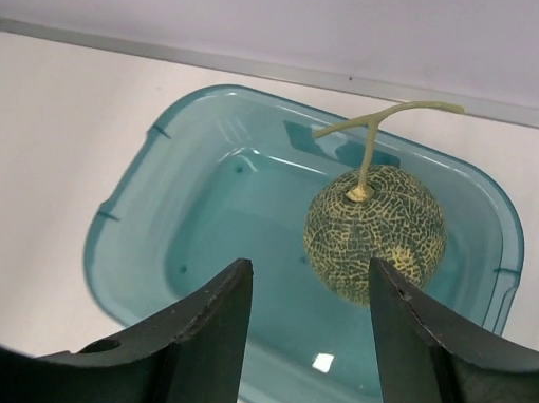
> If you cut the picture in two and binned the half with the ball, which half, right or left, did you bin?
Right
> Does a rightward nudge carry the ball away from the centre or toward the centre of the image?
Away from the centre
